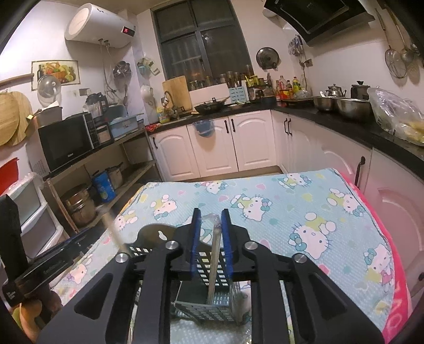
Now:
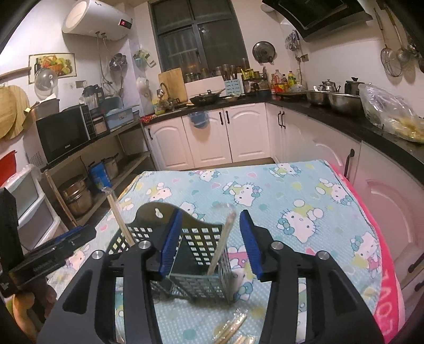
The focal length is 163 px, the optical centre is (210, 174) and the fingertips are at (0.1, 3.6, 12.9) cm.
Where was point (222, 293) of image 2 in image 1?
[230, 317]
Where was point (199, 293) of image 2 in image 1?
[207, 316]
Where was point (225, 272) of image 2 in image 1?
[235, 293]
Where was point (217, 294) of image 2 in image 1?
[225, 317]
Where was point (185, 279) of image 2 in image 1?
[191, 306]
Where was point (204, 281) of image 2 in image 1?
[212, 308]
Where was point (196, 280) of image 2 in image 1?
[203, 308]
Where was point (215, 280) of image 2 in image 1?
[225, 308]
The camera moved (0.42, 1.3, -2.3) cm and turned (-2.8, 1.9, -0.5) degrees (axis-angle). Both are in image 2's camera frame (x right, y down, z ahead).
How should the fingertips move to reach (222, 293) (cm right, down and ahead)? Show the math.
Same point in image 1: (230, 317)
Lens distortion: too large to triangulate
Estimated depth ≈ 17.9 cm
Right of the camera ≈ 1.6 cm
Down from the camera ≈ 16.4 cm
From the fingertips = (right, down, depth) − fingertips = (1.6, 16.4, 17.9) − (0.1, 3.6, 12.9) = (1.5, 12.8, 5.0) cm
Would closing now pinch that exact spot? no
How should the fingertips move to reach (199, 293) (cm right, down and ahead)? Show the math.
Same point in image 1: (207, 316)
Lens distortion: too large to triangulate
Estimated depth ≈ 18.7 cm
Right of the camera ≈ -1.6 cm
Down from the camera ≈ 17.0 cm
From the fingertips = (right, down, depth) − fingertips = (-1.6, 17.0, 18.7) − (0.1, 3.6, 12.9) = (-1.7, 13.4, 5.8) cm
Would closing now pinch that exact spot? no
